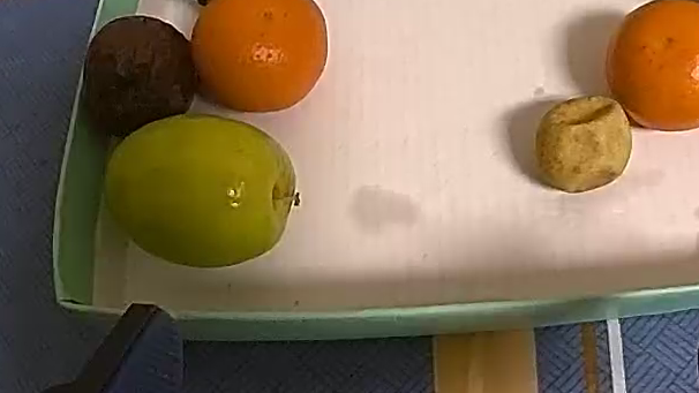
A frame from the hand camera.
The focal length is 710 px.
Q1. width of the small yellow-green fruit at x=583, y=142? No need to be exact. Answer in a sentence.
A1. The real width of the small yellow-green fruit at x=583, y=142 is roughly 24mm.

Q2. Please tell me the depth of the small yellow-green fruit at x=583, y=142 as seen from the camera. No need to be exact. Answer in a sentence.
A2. The range from the camera to the small yellow-green fruit at x=583, y=142 is 169mm.

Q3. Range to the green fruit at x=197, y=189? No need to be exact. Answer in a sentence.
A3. Looking through the camera, the green fruit at x=197, y=189 is about 159mm away.

